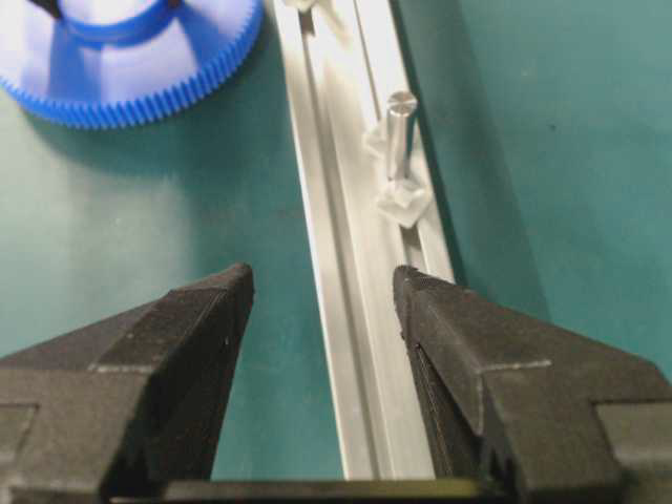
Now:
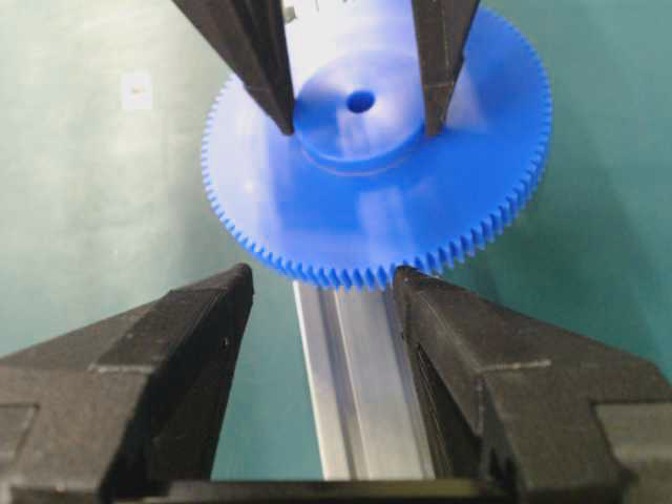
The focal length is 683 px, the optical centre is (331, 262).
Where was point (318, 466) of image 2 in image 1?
[337, 463]
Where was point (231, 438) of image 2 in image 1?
[244, 430]
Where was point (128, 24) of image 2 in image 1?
out of view
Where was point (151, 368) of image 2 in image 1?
on the gripper
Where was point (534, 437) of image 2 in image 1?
on the gripper
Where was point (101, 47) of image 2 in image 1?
out of view
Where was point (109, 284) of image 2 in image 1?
[109, 258]
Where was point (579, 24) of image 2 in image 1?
out of view
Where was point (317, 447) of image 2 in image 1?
[336, 442]
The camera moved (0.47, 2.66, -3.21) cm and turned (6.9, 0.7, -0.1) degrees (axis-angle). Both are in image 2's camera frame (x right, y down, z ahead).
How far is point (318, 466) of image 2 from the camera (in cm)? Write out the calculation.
Same point in image 1: (337, 463)
Lens distortion: small
With the camera's turn undone = (337, 463) rotated by (-6.9, -0.7, 0.1) degrees = (328, 556)
Parallax in y = 556 - 466 = 90 px
Pixels from centre = 556 - 262 = 294 px
Depth = (focal length × move down - pixels from centre × move ahead) / parallax = (683 × 2.66 - 294 × (-3.21)) / 90 = (1816.78 - (-943.74)) / 90 = 2760.52 / 90 = 30.7 cm
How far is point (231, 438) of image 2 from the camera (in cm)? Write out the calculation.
Same point in image 1: (244, 430)
Lens distortion: small
With the camera's turn undone = (244, 430) rotated by (-6.9, -0.7, 0.1) degrees = (232, 521)
Parallax in y = 521 - 438 = 83 px
Pixels from centre = 521 - 262 = 259 px
Depth = (focal length × move down - pixels from centre × move ahead) / parallax = (683 × 2.66 - 259 × (-3.21)) / 83 = (1816.78 - (-831.39)) / 83 = 2648.17 / 83 = 31.9 cm
